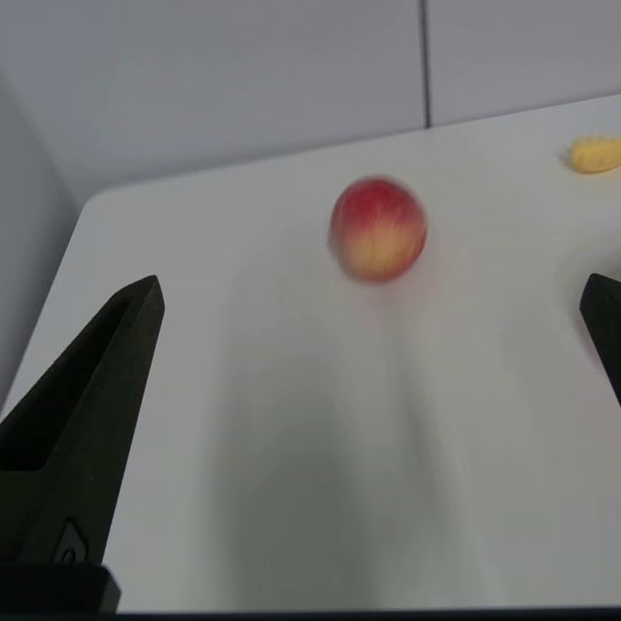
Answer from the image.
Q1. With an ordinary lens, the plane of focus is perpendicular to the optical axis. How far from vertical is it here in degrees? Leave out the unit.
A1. 45

